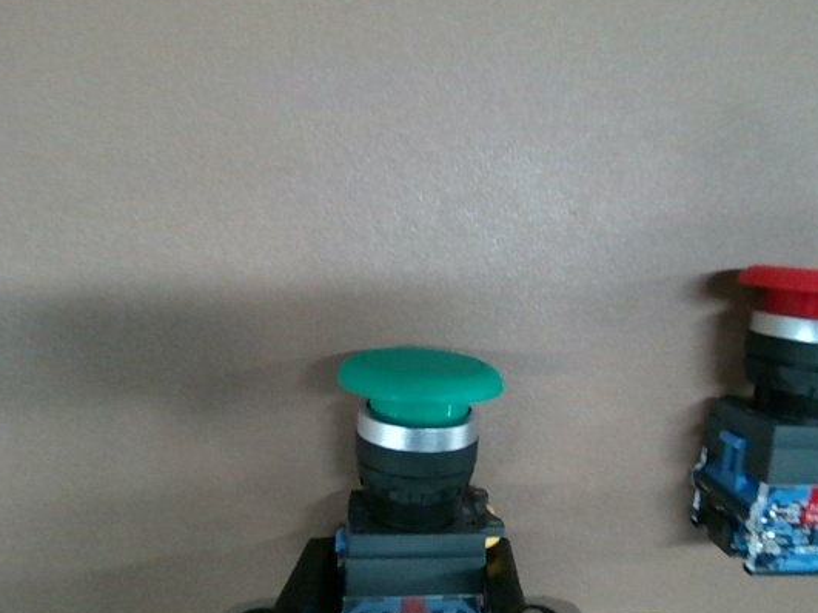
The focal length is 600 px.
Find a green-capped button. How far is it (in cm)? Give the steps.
Location: (418, 387)
Edge pixels: (344, 386), (502, 386)
Size in the image = 502 - 344 = 158 px
Physical size: about 3.5 cm
Depth = focal length * physical size / size in the image = 600 * 3.5 / 158 = 13.3 cm
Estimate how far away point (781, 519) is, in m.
0.144
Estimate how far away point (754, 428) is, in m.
0.147
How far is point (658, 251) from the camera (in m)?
0.159
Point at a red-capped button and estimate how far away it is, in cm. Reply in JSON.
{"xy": [798, 291], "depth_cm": 14.2}
